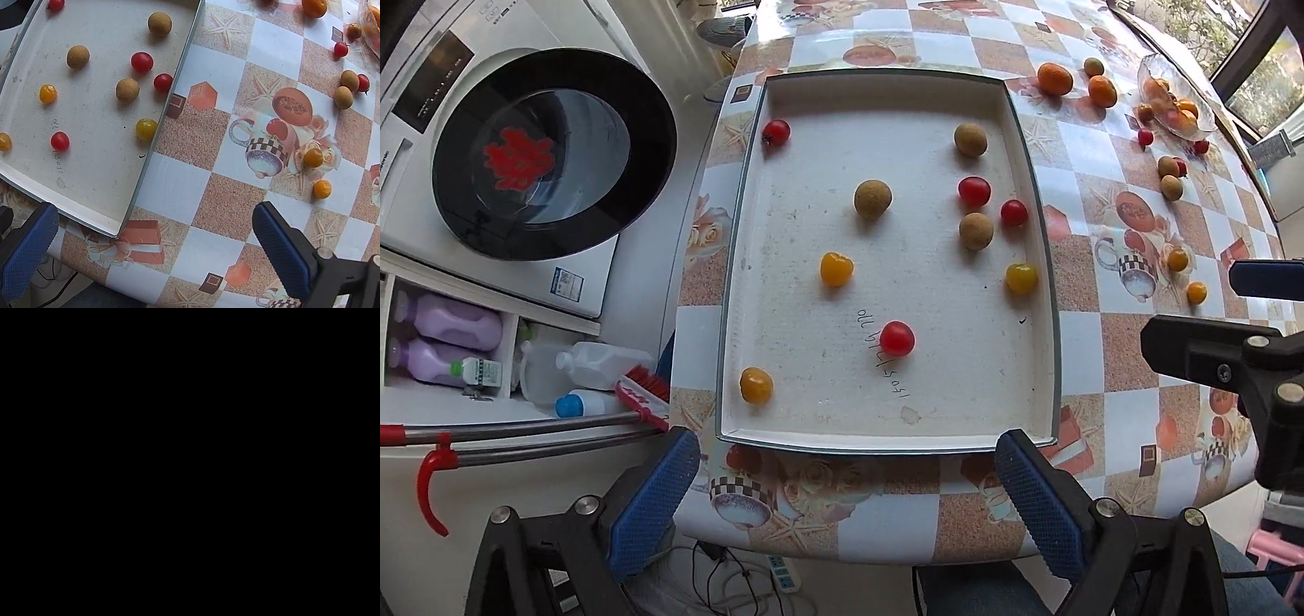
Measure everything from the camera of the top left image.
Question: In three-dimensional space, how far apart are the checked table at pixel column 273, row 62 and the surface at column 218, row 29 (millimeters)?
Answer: Approx. 74 mm.

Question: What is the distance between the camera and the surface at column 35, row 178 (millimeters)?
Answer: Approx. 235 mm.

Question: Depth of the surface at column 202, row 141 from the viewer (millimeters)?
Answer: Approx. 240 mm.

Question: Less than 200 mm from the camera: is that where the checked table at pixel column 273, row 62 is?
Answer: Nope.

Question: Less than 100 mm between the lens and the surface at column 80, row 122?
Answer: Nope.

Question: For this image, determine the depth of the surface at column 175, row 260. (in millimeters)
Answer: Approx. 238 mm.

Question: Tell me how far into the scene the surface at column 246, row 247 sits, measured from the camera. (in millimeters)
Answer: Approx. 240 mm.

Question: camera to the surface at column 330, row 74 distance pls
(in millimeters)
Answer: Approx. 238 mm.

